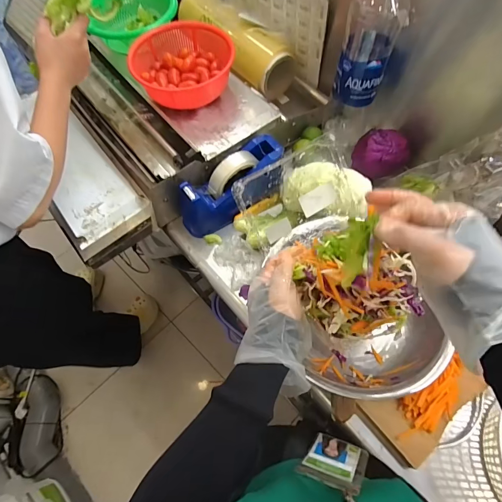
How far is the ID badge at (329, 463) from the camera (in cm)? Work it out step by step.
Endpoints: (308, 450), (362, 483)
Actual size ~ 7.2 cm
Apparent size = sqrt((362 - 308)**2 + (483 - 450)**2) = 63 px
Focal length ~ 340 px
Distance = focal length * actual size / apparent size = 340 * 7.2 / 63 = 38.9 cm
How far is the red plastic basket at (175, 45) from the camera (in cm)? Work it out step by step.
Endpoints: (126, 57), (234, 57)
Actual size ~ 20.9 cm
Apparent size = 234 - 126 = 108 px
Distance = focal length * actual size / apparent size = 340 * 20.9 / 108 = 65.8 cm
